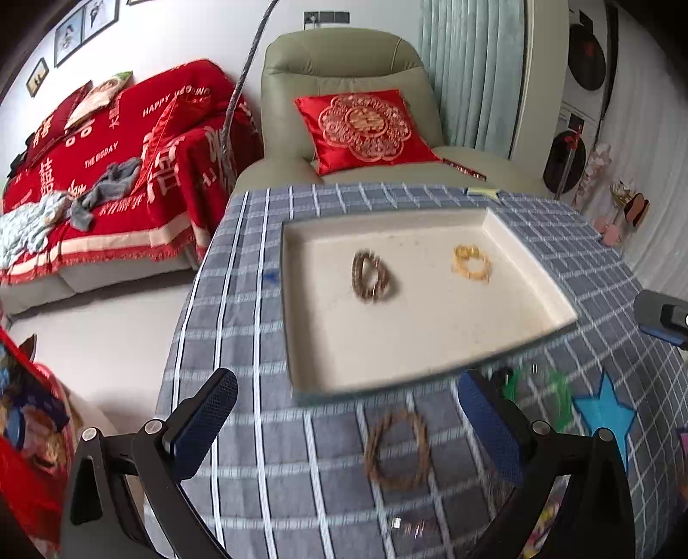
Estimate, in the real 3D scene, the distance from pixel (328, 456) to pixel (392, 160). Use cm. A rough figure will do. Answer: 82
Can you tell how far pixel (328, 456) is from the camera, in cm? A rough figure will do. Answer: 16
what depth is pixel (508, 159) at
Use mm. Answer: 891
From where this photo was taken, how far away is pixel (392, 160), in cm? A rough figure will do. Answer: 76
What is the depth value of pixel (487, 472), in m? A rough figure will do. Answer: 0.14
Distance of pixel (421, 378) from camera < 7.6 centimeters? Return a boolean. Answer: False
